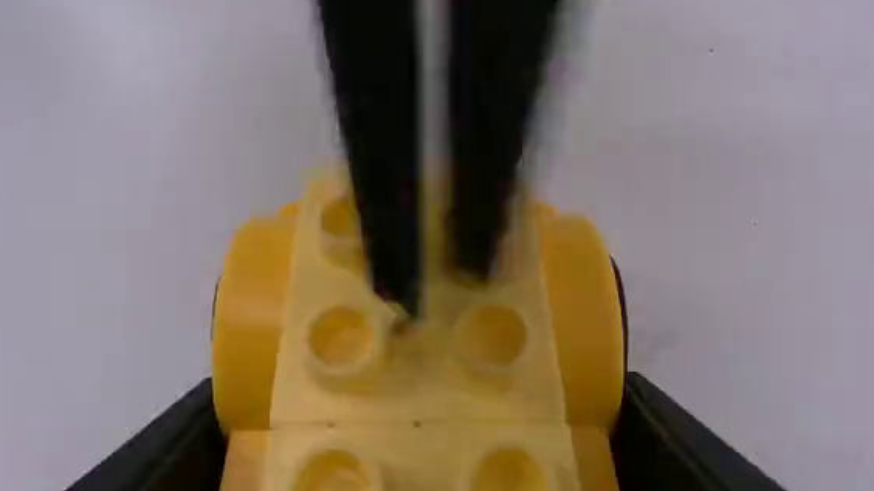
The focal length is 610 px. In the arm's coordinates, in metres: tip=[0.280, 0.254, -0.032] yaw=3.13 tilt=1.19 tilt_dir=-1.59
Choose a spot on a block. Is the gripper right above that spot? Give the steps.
Block: at (408, 488)
Going straight down, the gripper lands at: (429, 409)
Error right in the image ~ -0.003 m
Error up in the image ~ -0.019 m
Image right, in the arm's axes = (cos(yaw), sin(yaw)) = (cos(3.13), sin(3.13)) = (-1.000, 0.012)
Image up, in the arm's axes = (-sin(yaw), cos(yaw)) = (-0.012, -1.000)
Move = error right * image right + error up * image up = -0.003 * (-1.000, 0.012) + (-0.019) * (-0.012, -1.000) = (0.003, 0.019) m
New position = tip + move = (0.280, 0.254) + (0.003, 0.019) = (0.283, 0.273) m
Length of the move = sqrt(0.003**2 + 0.019**2) = 0.019 m
Lined up (within 0.02 m)? 0.019 < 0.02, so yes
